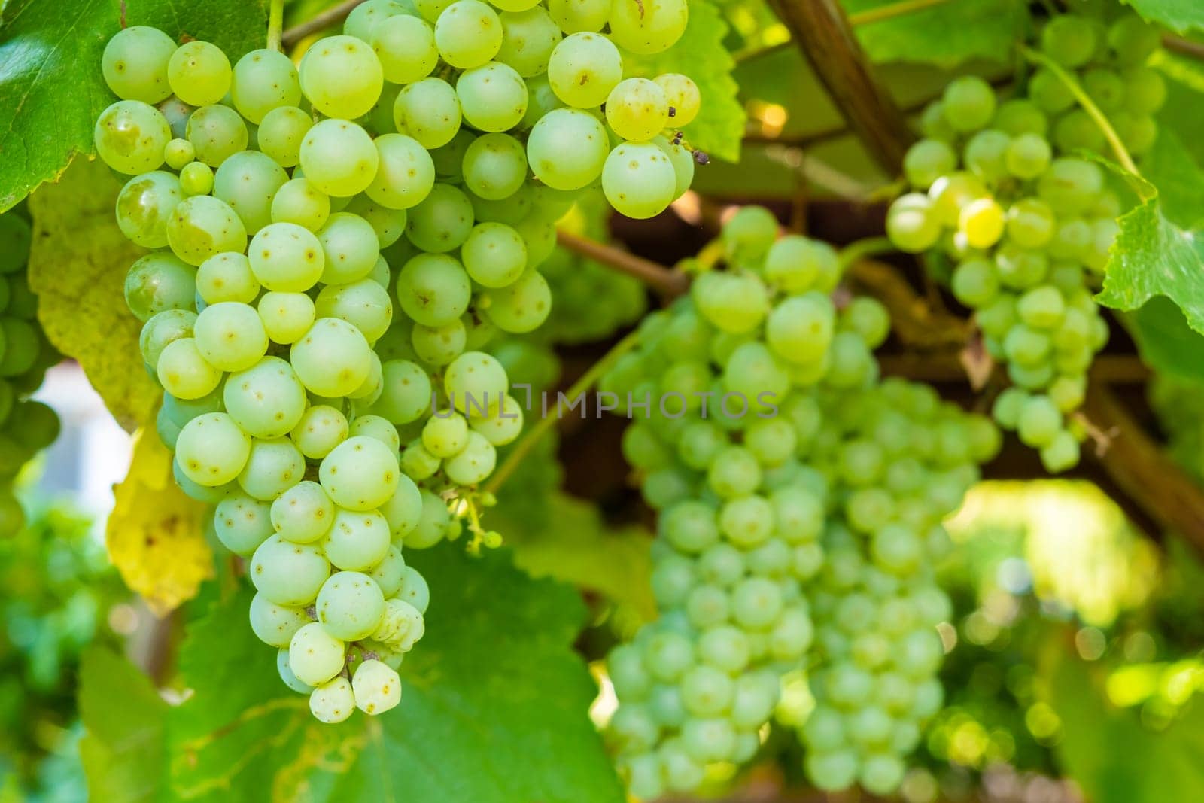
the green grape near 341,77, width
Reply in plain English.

The green grape near 341,77 is approximately 0.6 in in width.

